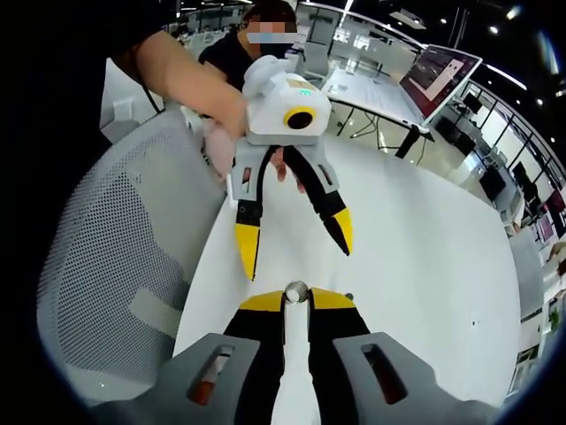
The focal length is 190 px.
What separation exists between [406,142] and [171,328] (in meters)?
0.799

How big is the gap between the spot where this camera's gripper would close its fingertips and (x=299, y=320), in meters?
0.122

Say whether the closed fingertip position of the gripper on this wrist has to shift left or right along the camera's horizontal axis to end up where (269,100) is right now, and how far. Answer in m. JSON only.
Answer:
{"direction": "left", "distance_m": 0.021}

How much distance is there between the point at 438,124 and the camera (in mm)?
3219

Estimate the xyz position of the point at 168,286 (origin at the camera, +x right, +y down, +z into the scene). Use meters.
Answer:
(-0.165, 0.103, 0.197)

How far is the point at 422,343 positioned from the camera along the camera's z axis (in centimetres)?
19.7

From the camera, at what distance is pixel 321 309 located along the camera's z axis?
83 millimetres

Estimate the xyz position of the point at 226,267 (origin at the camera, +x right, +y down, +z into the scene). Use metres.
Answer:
(-0.089, 0.080, 0.240)

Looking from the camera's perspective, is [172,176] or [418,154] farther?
[418,154]

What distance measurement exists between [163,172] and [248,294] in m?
0.192

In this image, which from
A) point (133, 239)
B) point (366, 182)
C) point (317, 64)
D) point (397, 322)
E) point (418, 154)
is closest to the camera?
point (133, 239)

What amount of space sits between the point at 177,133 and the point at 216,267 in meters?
0.190

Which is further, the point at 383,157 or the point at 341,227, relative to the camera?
the point at 383,157

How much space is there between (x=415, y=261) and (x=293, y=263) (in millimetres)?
239

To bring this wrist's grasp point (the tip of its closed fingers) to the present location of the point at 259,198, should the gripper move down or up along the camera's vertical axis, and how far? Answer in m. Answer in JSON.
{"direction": "up", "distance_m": 0.071}

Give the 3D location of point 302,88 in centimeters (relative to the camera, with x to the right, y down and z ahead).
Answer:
(1.0, -9.8, 13.0)

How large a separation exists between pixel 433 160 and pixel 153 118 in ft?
10.679

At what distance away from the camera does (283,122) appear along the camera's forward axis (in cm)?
14.9

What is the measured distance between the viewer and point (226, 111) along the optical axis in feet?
0.638

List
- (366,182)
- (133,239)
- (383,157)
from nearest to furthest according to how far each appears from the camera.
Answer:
1. (133,239)
2. (366,182)
3. (383,157)

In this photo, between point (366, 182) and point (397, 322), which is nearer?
point (397, 322)

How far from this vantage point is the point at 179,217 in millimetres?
223

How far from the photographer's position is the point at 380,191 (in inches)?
15.24

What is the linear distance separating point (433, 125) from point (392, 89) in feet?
15.449

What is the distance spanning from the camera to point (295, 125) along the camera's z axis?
0.502 ft

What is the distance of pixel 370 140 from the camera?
1934mm

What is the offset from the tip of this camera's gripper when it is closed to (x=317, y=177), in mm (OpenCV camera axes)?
(23, -95, 69)
